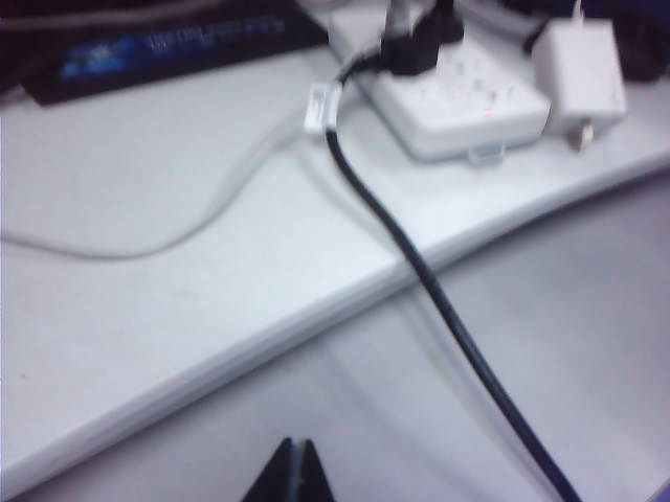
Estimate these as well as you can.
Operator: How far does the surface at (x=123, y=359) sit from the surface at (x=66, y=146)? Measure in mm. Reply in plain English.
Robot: The estimated distance from the surface at (x=123, y=359) to the surface at (x=66, y=146) is 164 millimeters.
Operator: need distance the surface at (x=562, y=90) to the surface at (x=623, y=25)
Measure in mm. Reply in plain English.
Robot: As the crow flies, the surface at (x=562, y=90) to the surface at (x=623, y=25) is 139 millimeters.
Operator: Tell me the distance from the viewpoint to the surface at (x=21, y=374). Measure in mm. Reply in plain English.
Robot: The surface at (x=21, y=374) sits 179 millimeters from the camera.
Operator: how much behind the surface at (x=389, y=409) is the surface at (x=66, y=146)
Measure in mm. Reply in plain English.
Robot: Behind the surface at (x=389, y=409), at a greater camera distance, sits the surface at (x=66, y=146), by 53 millimeters.
